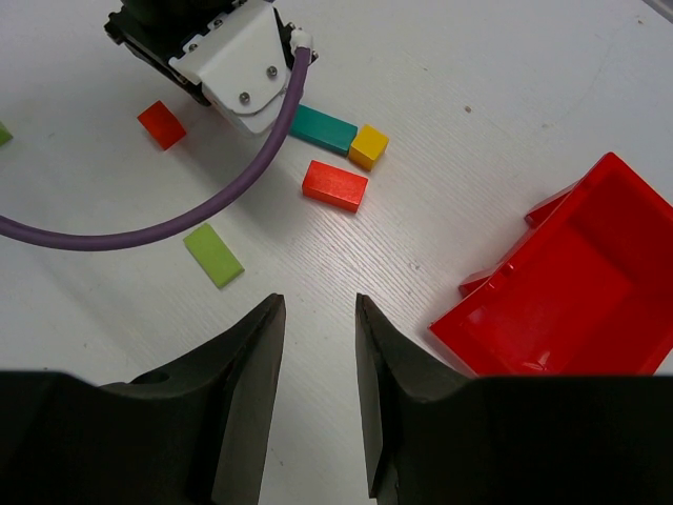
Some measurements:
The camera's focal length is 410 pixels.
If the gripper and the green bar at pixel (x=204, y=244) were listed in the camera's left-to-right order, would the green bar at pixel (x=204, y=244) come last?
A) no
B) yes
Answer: A) no
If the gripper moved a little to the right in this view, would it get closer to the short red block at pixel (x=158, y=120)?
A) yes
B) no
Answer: B) no
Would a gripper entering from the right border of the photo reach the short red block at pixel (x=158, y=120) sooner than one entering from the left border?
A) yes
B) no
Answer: B) no
